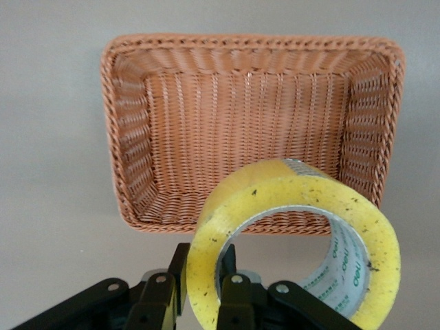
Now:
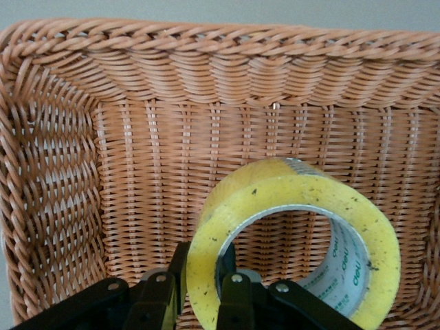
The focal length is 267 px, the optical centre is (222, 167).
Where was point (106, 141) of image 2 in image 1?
[153, 97]
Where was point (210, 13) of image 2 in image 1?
[210, 20]
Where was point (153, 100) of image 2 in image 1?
[179, 72]
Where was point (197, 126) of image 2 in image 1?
[205, 87]
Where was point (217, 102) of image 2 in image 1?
[215, 73]
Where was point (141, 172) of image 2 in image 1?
[173, 116]
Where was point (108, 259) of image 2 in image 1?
[154, 169]
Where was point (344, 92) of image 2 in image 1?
[286, 65]
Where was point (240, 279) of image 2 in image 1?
on the gripper
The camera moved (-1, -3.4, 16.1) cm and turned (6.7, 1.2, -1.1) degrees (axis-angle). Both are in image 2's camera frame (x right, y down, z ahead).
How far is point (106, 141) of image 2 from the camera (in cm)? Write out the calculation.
Match in image 1: (153, 97)
Lens distortion: small
Without the rotation = (153, 97) rotated by (-6.7, -1.2, 1.1) degrees = (150, 128)
Shift in x = 150 - 106 = 44 px
Pixels from centre = 150 - 222 = -72 px
Depth = (focal length × move right - pixels from centre × move ahead) / shift = (267 × (-1) - (-72) × 16.1) / 44 = (-267 - (-1159.2)) / 44 = 892.2 / 44 = 20.3 cm
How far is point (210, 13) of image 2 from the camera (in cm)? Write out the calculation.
Match in image 1: (210, 20)
Lens distortion: small
Without the rotation = (210, 20) rotated by (-6.7, -1.2, 1.1) degrees = (208, 58)
Shift in y = 58 - 13 = 45 px
Pixels from centre = 58 - 167 = -109 px
Depth = (focal length × move down - pixels from centre × move ahead) / shift = (267 × (-3.4) - (-109) × 16.1) / 45 = (-907.8 - (-1754.9)) / 45 = 847.1 / 45 = 18.8 cm
